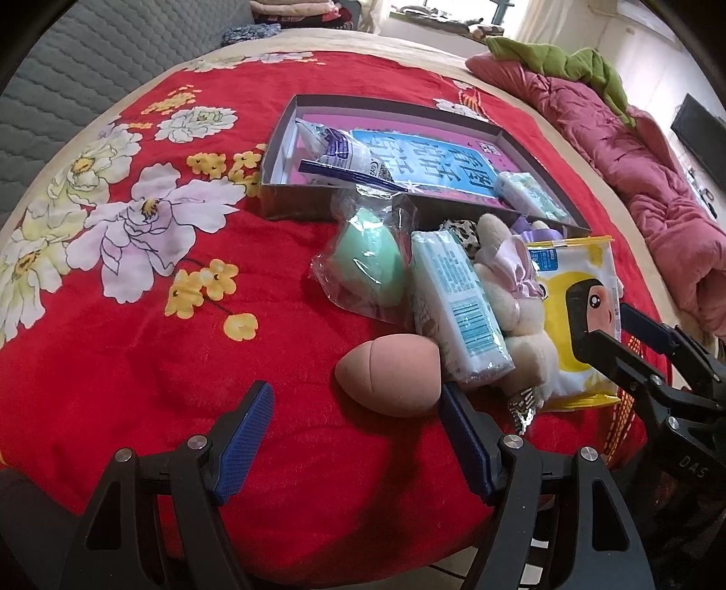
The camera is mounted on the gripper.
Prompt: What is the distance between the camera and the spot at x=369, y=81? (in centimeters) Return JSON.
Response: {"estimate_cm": 37.5}

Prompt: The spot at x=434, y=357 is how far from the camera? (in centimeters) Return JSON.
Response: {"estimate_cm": 11.6}

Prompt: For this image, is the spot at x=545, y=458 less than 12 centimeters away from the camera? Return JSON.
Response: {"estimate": true}

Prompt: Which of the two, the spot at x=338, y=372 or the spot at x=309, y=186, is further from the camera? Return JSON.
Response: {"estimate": "spot at x=309, y=186"}

